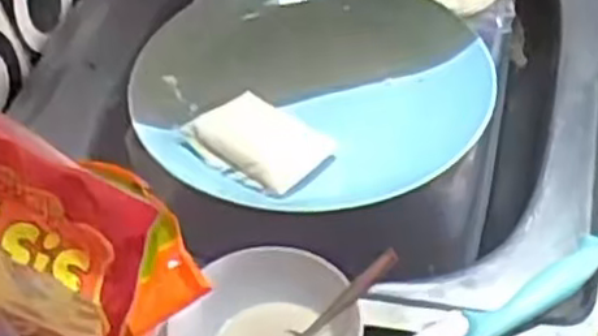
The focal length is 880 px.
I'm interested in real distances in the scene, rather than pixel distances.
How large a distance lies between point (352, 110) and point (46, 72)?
0.833 feet

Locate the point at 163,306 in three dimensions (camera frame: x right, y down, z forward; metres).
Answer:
(-0.072, 0.075, 0.490)

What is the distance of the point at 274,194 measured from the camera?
1.982 feet

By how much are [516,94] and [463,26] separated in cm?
17.0

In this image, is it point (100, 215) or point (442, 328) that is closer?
point (100, 215)

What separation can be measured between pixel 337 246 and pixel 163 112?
0.524 ft

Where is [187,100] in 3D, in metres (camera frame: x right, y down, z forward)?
(-0.080, -0.049, 0.685)

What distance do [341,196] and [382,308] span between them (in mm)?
81

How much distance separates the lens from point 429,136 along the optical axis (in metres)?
0.64

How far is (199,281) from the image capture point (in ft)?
1.59

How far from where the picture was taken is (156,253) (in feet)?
1.65

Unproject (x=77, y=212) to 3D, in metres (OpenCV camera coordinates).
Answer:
(-0.102, 0.022, 0.438)

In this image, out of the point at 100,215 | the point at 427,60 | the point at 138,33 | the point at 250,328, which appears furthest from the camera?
the point at 138,33

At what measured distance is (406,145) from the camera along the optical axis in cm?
63.7

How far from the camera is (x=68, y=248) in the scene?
44.4 centimetres

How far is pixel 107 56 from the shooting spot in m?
0.80

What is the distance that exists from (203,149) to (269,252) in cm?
10.7

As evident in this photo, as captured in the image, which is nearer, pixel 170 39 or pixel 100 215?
pixel 100 215

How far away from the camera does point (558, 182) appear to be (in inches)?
26.32

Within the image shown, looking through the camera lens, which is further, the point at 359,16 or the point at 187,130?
the point at 359,16

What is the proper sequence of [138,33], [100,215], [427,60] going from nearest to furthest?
[100,215] → [427,60] → [138,33]

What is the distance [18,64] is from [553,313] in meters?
0.48

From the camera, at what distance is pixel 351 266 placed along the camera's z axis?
0.66 meters
